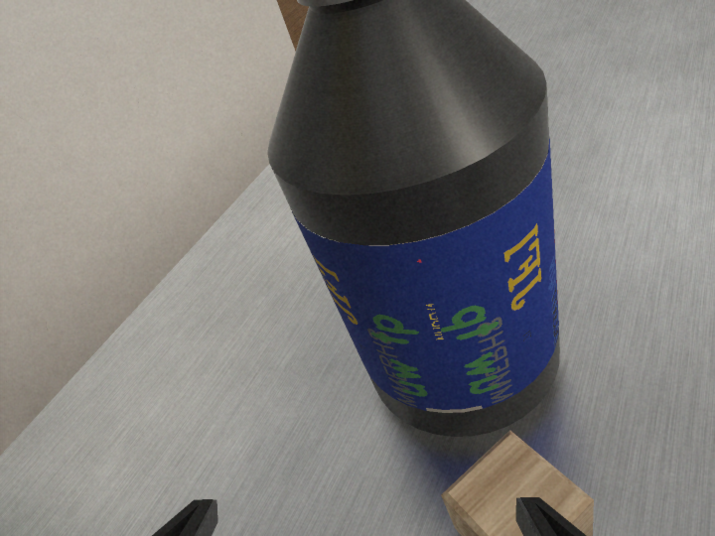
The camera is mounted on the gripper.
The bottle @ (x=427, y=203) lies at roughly 11 centimeters from the camera.
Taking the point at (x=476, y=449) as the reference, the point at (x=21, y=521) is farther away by 3 centimeters.
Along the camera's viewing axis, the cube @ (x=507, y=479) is 13 centimeters out.
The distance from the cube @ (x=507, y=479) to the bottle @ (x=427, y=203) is 7 centimeters.
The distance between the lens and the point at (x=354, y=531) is 16 centimeters.
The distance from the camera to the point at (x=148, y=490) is 19 centimeters.
